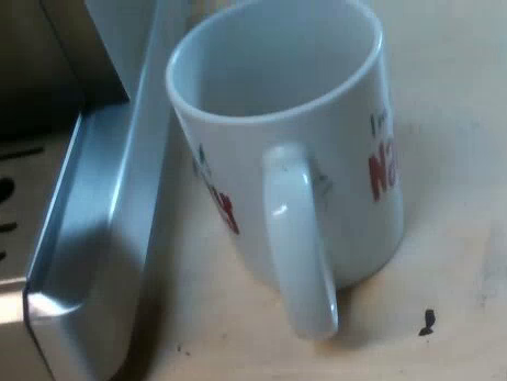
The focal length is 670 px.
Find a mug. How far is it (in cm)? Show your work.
Location: (277, 85)
Opposite edges: (204, 180), (395, 156)
Size in pixels = √((395 - 204)² + (180 - 156)²) = 193 px
True size ≈ 7.6 cm
Depth = focal length × true size / size in pixels = 670 × 7.6 / 193 = 26.4 cm
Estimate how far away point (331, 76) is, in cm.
28.2
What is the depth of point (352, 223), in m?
0.263
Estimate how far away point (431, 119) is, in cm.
35.4
